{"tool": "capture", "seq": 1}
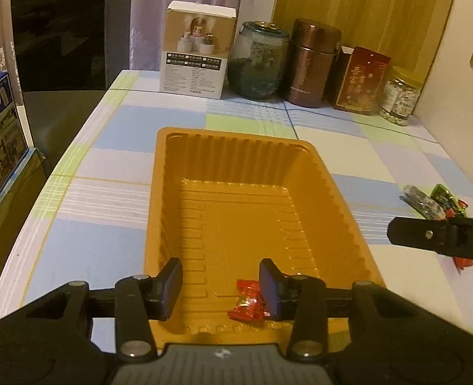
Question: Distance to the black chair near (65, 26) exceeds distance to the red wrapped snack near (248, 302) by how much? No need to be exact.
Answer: 0.33 m.

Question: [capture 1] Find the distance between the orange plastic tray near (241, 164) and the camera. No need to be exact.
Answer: 0.40 m.

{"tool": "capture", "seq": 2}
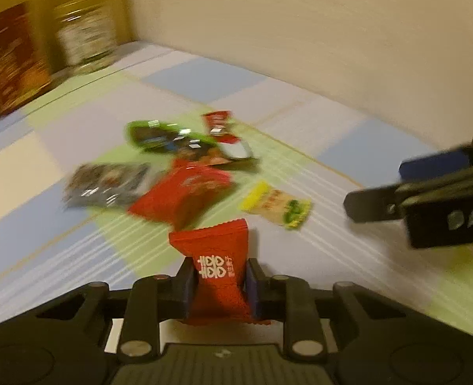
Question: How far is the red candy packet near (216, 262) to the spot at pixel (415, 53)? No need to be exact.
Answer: 0.28 m.

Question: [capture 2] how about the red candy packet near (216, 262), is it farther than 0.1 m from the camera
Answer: Yes.

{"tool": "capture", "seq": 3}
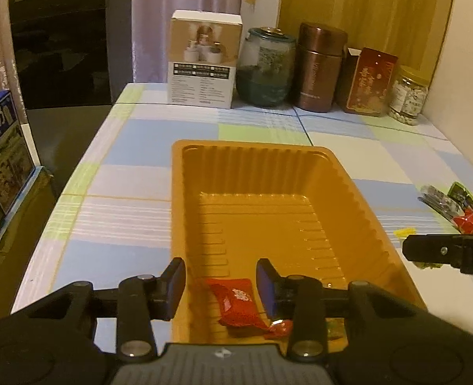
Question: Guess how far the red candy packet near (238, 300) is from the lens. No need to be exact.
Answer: 0.23 m.

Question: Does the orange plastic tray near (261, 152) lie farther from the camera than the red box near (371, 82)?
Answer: No.

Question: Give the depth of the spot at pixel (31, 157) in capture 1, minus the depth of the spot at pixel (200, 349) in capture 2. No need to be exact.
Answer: 0.71 m.

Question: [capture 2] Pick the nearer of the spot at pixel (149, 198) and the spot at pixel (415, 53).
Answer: The spot at pixel (149, 198).

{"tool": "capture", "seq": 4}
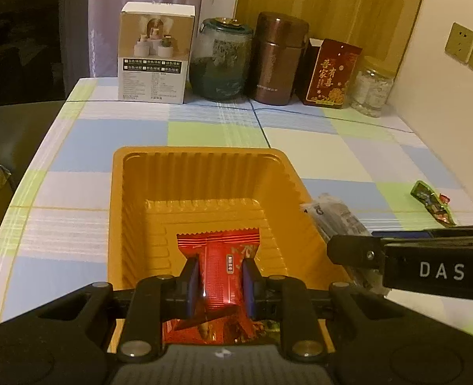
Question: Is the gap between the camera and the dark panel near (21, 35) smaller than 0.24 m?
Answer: No.

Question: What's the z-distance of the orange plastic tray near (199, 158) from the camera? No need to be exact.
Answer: 0.35 m.

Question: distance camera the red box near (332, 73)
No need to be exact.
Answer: 0.60 m.

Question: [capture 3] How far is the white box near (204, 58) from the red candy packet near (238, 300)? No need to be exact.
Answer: 0.45 m.

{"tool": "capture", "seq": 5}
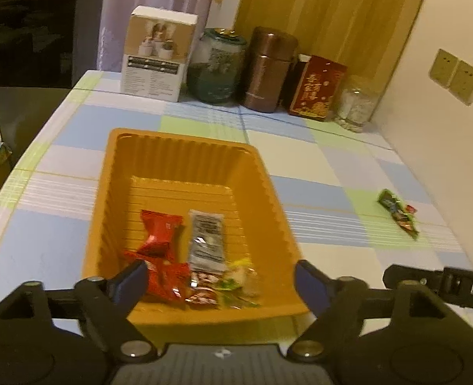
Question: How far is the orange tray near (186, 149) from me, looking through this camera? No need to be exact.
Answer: 0.40 m.

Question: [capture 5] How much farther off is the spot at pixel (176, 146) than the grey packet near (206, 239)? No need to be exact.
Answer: 0.07 m.

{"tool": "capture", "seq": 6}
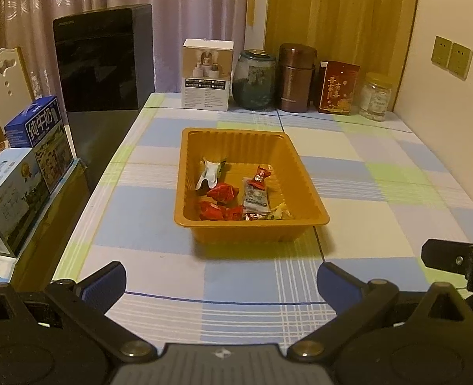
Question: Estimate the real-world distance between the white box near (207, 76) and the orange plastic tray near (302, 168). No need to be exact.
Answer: 0.40 m.

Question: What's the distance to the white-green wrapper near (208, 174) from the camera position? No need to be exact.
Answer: 0.52 m.

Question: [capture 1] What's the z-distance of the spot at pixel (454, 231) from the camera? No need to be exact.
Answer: 0.12 m.

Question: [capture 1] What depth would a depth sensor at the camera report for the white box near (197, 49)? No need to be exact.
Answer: 0.52 m.

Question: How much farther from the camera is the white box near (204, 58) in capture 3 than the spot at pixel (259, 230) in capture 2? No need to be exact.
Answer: 0.31 m.

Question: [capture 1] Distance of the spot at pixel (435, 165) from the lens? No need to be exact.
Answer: 0.58 m.

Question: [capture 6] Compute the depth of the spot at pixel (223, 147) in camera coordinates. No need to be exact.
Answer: 0.58 m.

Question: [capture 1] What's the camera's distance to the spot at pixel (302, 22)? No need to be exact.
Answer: 0.55 m.

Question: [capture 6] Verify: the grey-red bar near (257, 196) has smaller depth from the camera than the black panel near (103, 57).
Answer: Yes.

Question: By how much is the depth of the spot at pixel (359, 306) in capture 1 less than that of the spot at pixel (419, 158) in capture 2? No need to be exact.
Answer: 0.11 m.

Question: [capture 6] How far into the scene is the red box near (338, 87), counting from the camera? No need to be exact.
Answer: 0.80 m.

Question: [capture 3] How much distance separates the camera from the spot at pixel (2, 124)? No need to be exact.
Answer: 0.58 m.

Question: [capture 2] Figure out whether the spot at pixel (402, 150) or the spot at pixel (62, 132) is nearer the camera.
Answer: The spot at pixel (402, 150).

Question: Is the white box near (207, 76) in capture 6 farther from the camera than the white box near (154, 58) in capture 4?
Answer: Yes.

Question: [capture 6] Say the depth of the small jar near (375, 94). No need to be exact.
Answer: 0.81 m.

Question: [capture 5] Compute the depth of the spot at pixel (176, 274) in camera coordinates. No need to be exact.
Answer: 0.29 m.

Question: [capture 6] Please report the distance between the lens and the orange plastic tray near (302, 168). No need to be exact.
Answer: 0.50 m.

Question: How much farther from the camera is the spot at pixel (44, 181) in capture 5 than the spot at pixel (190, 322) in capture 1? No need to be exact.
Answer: 0.10 m.

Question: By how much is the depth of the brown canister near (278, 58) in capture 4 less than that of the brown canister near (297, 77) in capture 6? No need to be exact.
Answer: 0.22 m.

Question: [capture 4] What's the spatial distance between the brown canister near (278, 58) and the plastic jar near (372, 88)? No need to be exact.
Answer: 0.26 m.

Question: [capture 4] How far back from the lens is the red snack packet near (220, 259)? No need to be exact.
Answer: 0.15 m.

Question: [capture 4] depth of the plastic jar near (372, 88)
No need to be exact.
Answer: 0.64 m.

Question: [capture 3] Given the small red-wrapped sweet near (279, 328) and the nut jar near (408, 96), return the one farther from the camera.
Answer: The nut jar.

